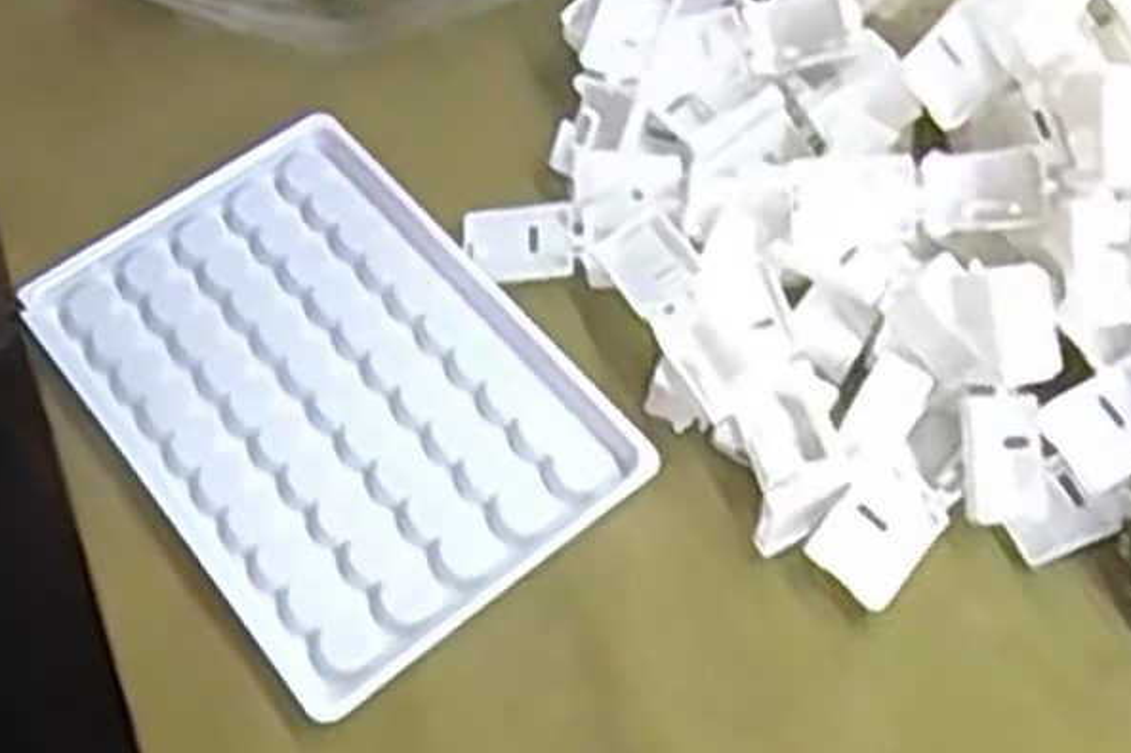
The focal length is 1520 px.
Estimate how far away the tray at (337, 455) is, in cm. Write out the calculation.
Opposite edges: (181, 189), (497, 599)
Actual size ≈ 12.0 cm
Size in pixels = √((497 − 181)² + (599 − 189)²) = 518 px
Depth = focal length × actual size ÷ size in pixels = 1520 × 12.0 ÷ 518 = 35.2 cm
